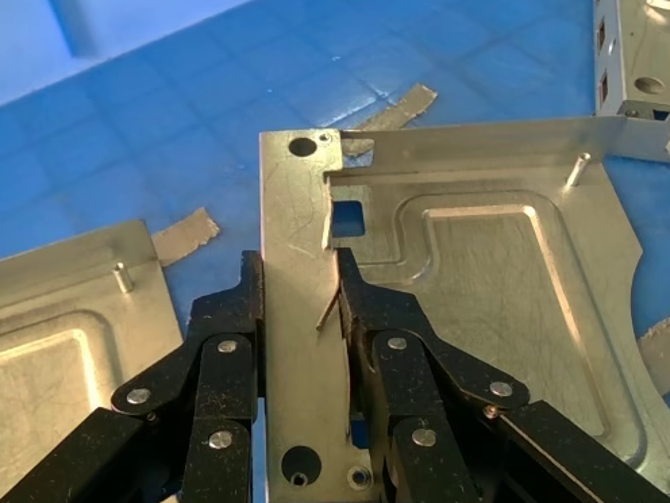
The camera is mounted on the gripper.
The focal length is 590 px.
1. how far is it pixel (320,16) to pixel (659,31)
(1) 13 centimetres
(2) 24 centimetres
1
2. Along the viewing direction, how far away is pixel (218,72)?
(1) 53 centimetres
(2) 78 centimetres
(3) 24 centimetres
(4) 35 centimetres
3
3. Which sits further from the lens, pixel (231,265) or pixel (320,16)?
(1) pixel (320,16)
(2) pixel (231,265)
1
4. Which one is less deep in the scene, pixel (659,31) or pixel (276,56)?
(1) pixel (659,31)
(2) pixel (276,56)
1
5. What is the distance between the camera and pixel (80,285)?
(1) 11 centimetres
(2) 17 centimetres
2
6. Estimate depth: pixel (83,75).
(1) 6 centimetres
(2) 24 centimetres
(3) 11 centimetres
2
7. How far is pixel (83,75) from pixel (276,56)?
(1) 8 centimetres
(2) 6 centimetres
(3) 12 centimetres
1
